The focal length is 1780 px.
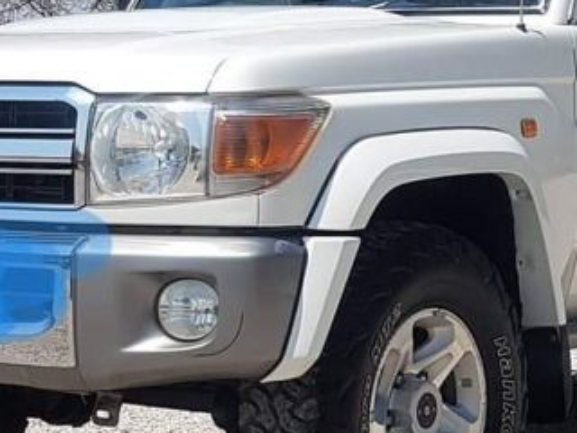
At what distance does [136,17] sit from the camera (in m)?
5.50

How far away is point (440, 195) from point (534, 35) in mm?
565

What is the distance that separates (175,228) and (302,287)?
0.33 metres

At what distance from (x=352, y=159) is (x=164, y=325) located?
618 millimetres

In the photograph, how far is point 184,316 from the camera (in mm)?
4211

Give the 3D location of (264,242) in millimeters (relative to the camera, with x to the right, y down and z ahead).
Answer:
(-57, 61, 4206)

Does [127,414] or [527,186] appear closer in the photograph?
[527,186]

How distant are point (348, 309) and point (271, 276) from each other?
0.32 meters

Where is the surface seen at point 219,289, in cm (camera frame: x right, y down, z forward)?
(-16, 17, 416)

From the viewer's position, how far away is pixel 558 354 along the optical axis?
5122 mm

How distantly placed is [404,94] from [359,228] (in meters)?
0.47

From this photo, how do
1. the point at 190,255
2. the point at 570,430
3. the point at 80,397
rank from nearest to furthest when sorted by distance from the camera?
the point at 190,255 < the point at 80,397 < the point at 570,430

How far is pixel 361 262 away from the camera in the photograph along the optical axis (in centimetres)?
447

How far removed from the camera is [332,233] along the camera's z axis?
170 inches

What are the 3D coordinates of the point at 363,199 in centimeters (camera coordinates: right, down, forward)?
(18, -4, 434)

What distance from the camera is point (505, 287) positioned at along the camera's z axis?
506 centimetres

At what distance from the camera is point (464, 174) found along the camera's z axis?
15.5ft

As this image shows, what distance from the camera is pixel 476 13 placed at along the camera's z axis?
17.3 feet

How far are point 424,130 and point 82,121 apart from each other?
906 mm

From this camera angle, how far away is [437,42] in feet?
15.7

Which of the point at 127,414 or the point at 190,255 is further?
the point at 127,414

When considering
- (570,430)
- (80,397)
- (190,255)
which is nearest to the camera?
(190,255)

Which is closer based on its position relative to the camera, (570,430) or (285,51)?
(285,51)
